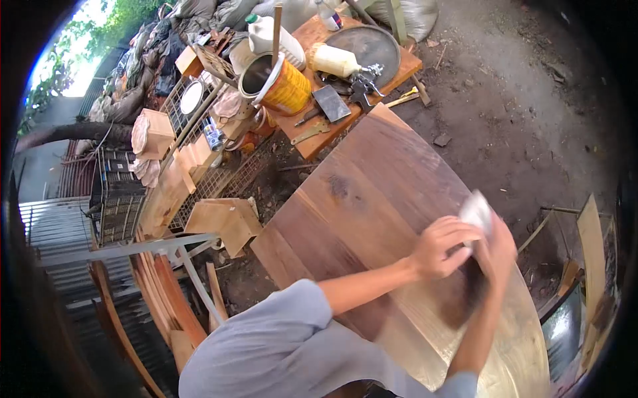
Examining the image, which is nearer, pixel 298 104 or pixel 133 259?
pixel 298 104

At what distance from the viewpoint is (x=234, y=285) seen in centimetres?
189.9

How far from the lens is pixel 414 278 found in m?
0.320

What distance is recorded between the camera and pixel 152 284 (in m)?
1.597

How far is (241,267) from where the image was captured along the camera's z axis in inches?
72.27

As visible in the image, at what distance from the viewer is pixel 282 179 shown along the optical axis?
63.61 inches

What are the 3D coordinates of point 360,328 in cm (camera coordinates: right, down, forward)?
(10.4, 31.8, 46.5)

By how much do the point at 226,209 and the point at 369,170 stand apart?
1.420 meters

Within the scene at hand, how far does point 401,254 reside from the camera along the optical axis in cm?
41.7

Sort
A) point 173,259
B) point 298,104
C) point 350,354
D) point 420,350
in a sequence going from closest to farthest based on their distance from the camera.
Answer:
point 350,354 → point 420,350 → point 298,104 → point 173,259

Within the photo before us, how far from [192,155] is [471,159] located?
1689 mm

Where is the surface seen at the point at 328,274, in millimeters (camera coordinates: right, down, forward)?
(18, 167, 500)

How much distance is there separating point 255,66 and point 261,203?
1.209 metres

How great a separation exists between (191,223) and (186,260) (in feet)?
1.203

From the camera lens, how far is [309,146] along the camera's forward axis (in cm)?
64.8

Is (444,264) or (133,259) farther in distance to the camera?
(133,259)

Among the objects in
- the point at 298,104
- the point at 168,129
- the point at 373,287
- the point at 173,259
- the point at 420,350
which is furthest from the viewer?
the point at 173,259

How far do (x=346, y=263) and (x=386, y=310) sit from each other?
16.1 cm

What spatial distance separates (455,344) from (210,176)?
1778 mm

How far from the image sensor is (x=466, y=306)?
342 millimetres

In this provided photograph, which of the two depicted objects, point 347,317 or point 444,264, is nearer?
point 444,264

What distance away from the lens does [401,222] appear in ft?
1.359

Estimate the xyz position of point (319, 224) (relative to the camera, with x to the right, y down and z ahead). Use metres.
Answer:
(-0.005, 0.038, 0.496)
